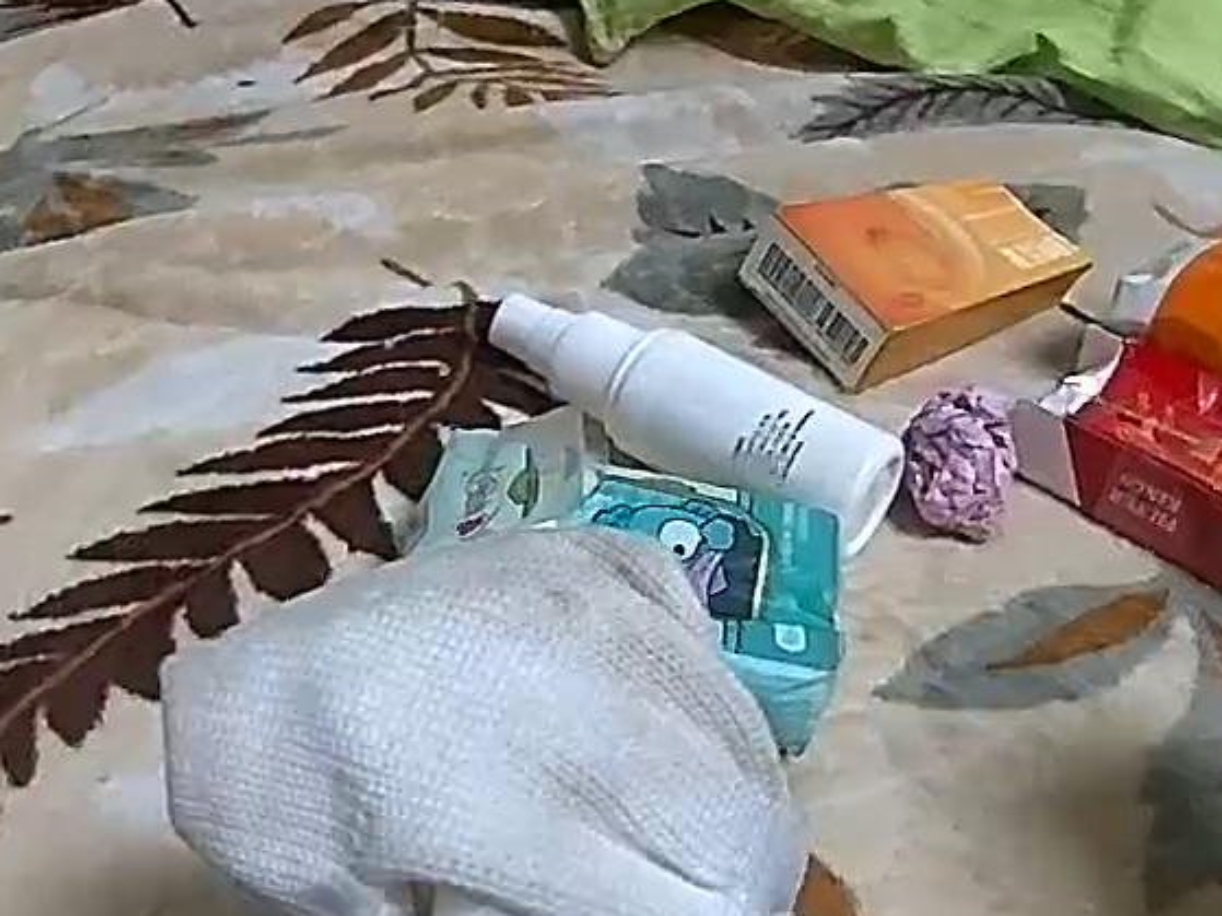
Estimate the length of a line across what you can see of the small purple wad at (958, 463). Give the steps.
True size ≈ 3.4 cm
Endpoints: (954, 538), (963, 387)
Size in pixels = √((963 - 954)² + (538 - 387)²) = 151 px
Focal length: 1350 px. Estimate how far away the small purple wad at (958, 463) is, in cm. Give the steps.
Depth = focal length · true size / size in pixels = 1350 · 3.4 / 151 = 30.4 cm
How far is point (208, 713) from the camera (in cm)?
10.1
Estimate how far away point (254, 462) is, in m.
0.279
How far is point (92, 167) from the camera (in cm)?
38.3
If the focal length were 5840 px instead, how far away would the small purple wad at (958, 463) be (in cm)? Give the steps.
Depth = focal length · true size / size in pixels = 5840 · 3.4 / 151 = 131.5 cm
